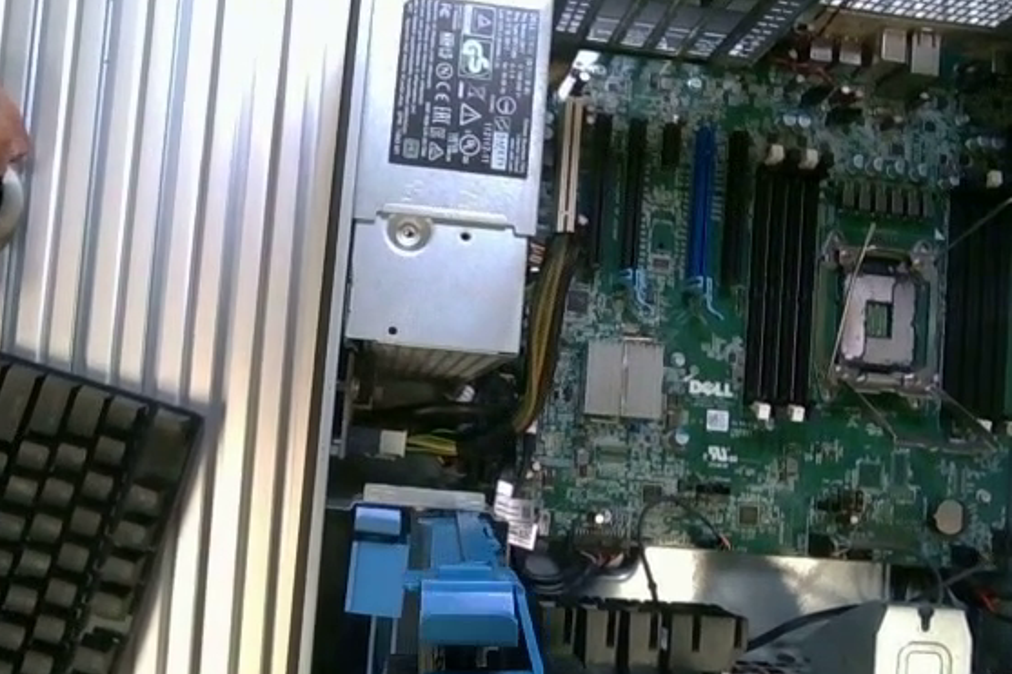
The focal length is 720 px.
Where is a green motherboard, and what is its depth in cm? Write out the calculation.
Pixel: (843, 456)
Edge pixels: (764, 553), (802, 72)
Apparent span = √((802 - 764)² + (553 - 72)²) = 482 px
True span ≈ 28.3 cm
Distance from the camera = focal length · true span / apparent span = 720 · 28.3 / 482 = 42.3 cm
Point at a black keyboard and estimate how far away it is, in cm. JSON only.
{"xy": [60, 469], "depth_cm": 37.1}
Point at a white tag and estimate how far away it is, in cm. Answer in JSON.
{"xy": [714, 418], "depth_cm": 40.8}
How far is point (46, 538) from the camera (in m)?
0.367
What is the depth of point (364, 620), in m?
0.280
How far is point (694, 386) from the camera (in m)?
0.408
